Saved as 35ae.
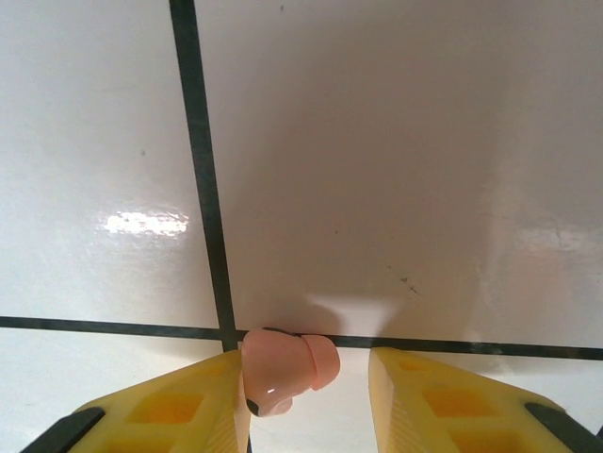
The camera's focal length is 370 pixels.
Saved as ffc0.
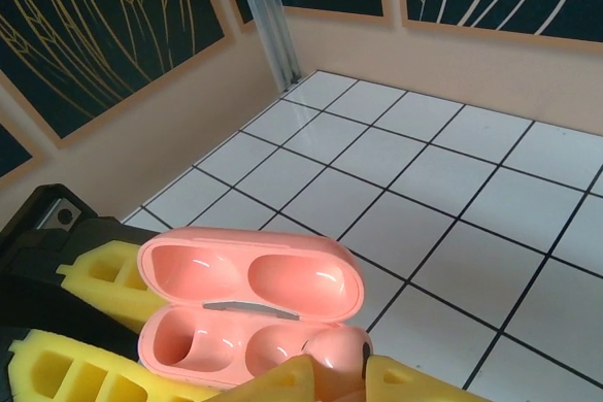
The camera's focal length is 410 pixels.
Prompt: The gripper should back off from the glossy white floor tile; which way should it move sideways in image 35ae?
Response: right

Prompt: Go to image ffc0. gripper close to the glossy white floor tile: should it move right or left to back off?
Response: left

